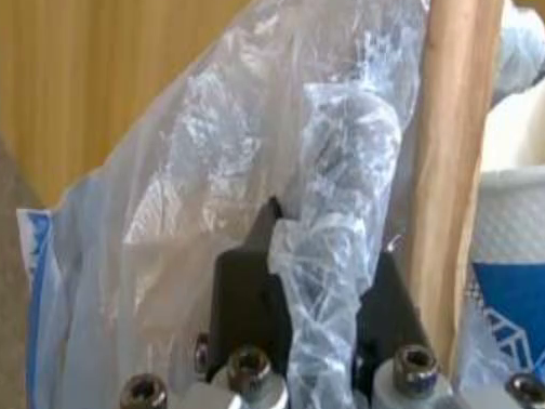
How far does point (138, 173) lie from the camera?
0.501ft

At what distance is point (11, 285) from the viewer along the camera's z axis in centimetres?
50.4

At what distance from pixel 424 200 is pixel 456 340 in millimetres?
29

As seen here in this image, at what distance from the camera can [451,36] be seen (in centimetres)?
12.8

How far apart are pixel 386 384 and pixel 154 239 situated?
7.5 cm

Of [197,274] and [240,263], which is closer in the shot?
[240,263]

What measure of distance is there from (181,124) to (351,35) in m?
0.050

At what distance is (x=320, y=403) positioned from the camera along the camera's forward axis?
0.101 metres

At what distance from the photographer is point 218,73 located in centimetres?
15.3

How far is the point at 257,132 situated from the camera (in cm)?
14.6

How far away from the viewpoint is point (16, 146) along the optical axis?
2.004ft

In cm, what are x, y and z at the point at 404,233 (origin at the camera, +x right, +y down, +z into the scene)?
(3.4, 0.6, 13.9)

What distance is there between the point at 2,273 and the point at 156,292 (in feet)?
1.430

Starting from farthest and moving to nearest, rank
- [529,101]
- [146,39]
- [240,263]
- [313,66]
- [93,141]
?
[93,141], [146,39], [529,101], [313,66], [240,263]

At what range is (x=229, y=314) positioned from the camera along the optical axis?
109 mm

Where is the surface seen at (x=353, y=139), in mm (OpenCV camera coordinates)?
(19, -12, 127)

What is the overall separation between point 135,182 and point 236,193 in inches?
1.22

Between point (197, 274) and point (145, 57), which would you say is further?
point (145, 57)

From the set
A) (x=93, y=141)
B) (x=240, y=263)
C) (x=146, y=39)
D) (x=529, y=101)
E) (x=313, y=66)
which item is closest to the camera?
(x=240, y=263)

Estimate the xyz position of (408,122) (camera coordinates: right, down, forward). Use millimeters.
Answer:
(34, -15, 136)

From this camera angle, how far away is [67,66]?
19.26 inches

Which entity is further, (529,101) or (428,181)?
(529,101)

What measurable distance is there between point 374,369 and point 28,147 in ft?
1.894
